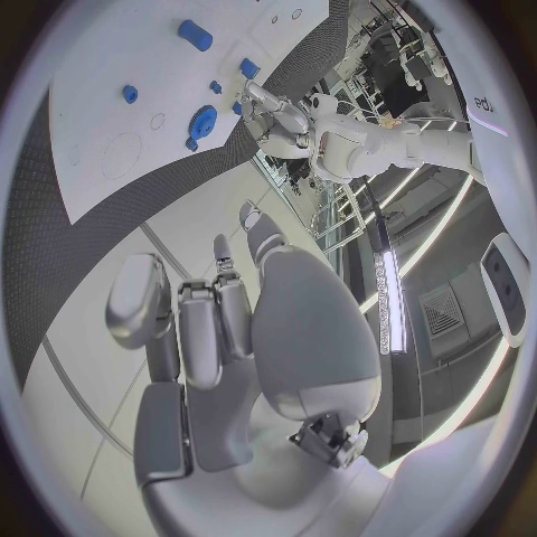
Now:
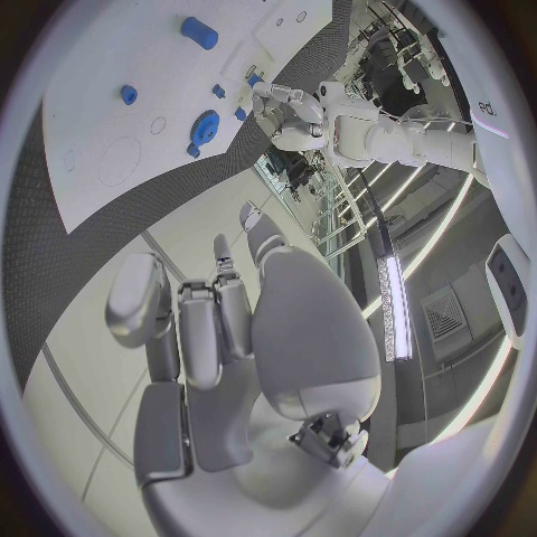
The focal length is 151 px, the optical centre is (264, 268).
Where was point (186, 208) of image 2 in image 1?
[185, 200]
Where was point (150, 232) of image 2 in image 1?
[150, 224]
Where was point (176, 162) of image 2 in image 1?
[175, 156]
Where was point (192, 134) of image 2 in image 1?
[190, 129]
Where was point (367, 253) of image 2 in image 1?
[366, 248]
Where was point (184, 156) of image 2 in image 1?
[182, 149]
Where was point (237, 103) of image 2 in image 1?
[234, 98]
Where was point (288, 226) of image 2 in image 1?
[287, 223]
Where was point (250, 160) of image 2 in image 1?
[248, 153]
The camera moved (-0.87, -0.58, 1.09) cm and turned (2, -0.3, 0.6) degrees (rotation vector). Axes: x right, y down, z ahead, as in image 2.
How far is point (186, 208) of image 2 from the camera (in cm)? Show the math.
Match in image 1: (185, 200)
Lens distortion: too large to triangulate
Estimated depth ≈ 90.9 cm
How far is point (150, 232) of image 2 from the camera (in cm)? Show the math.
Match in image 1: (150, 224)
Lens distortion: too large to triangulate
Estimated depth ≈ 72.0 cm
